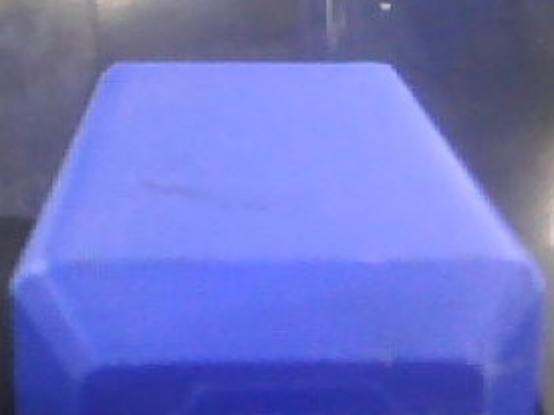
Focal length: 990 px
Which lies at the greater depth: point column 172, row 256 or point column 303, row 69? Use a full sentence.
Of point column 172, row 256 and point column 303, row 69, the one sitting further away is point column 303, row 69.
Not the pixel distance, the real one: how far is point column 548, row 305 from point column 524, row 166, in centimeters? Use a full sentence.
The segment joining point column 548, row 305 and point column 524, row 166 has a length of 34.9 cm.
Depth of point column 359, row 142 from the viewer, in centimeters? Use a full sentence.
The z-distance from the camera to point column 359, row 142 is 10.5 cm.
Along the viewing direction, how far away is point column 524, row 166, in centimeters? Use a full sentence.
From the lens, point column 524, row 166 is about 43.6 cm away.
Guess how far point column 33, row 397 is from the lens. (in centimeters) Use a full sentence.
The distance from the camera to point column 33, row 397 comes out to 8.0 cm.
